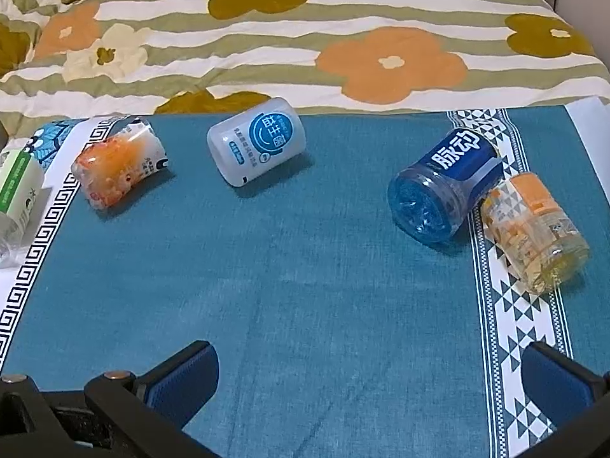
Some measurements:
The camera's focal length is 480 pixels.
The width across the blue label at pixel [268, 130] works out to 0.039 m.
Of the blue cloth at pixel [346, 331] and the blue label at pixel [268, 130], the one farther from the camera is the blue label.
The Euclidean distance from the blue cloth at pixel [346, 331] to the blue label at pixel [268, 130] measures 0.185 m.
